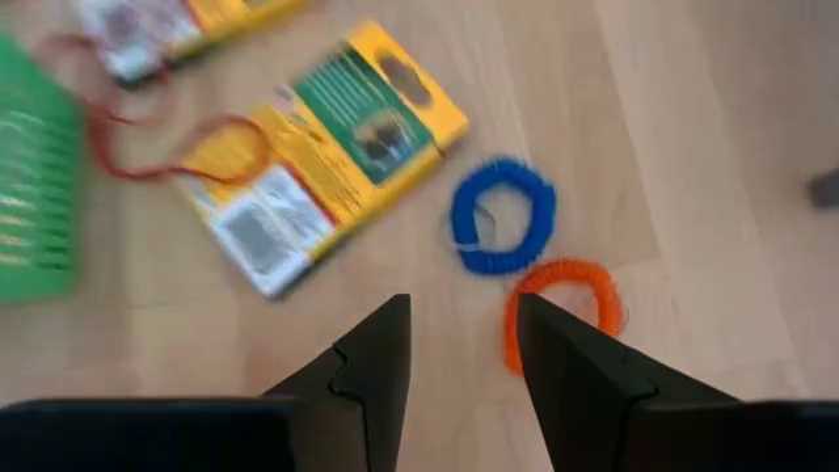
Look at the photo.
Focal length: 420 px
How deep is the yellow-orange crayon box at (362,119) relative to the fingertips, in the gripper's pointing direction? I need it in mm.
95 mm
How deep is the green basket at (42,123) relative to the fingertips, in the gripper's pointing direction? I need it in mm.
79 mm
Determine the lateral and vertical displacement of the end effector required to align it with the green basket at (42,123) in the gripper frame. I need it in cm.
16.4 cm left, then 3.9 cm up
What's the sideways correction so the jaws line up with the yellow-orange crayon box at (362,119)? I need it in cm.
3.7 cm left
